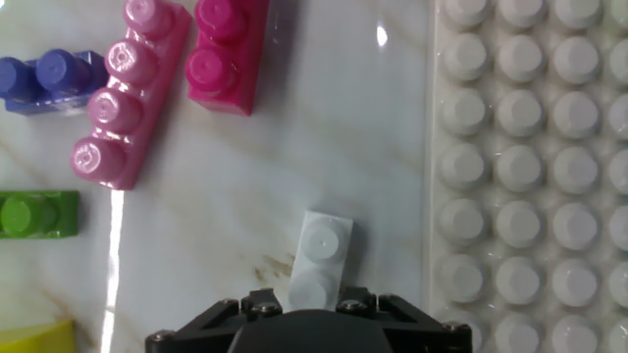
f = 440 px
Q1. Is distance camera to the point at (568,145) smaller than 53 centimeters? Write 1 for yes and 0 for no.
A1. 1

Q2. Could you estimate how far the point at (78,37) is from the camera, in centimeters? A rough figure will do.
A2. about 31 centimeters

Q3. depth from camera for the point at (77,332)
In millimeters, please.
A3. about 302 millimeters

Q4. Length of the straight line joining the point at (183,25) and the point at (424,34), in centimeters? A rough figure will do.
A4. about 16 centimeters

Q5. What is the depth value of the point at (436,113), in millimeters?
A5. about 265 millimeters

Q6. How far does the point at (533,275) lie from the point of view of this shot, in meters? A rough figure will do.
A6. about 0.25 meters

